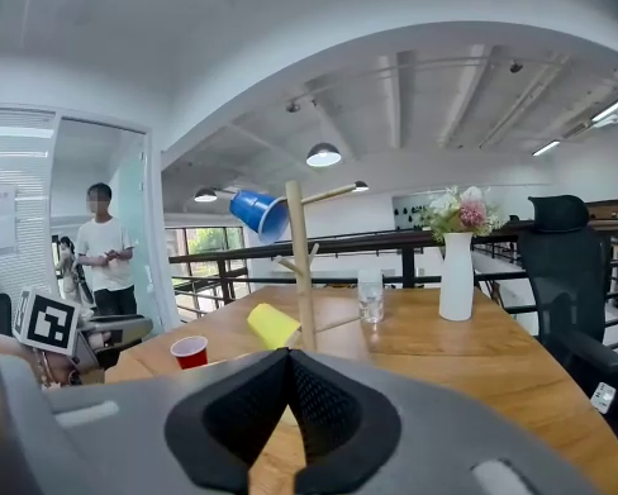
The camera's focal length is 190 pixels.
- Could you figure out which of the point at (410, 210) and the point at (365, 108) is farther away?
- The point at (410, 210)
- What's the depth to the point at (243, 348), in metres? Roughly is fine.
- About 0.4 m
- Tell me the distance from the viewpoint to the point at (369, 99). Report lengths in metres. Roughly is fine.
- About 3.2 m
- What distance separates the point at (456, 277) from the camera, in metres? Roughly is fine.
- About 0.4 m
- Looking at this photo, what's the depth of the point at (338, 156), in metres? Roughly is fine.
- About 2.6 m
- How far back from the lens is the point at (409, 171), in metres? Roughly is fine.
- About 5.4 m
- distance the point at (365, 108) and the point at (410, 210)
Report lengths in metres. Roughly is fine.
- About 4.2 m
- Measure the straight-line distance from the point at (456, 277) to the point at (338, 156). Report lengths in metres. Roughly is fine.
- About 2.5 m
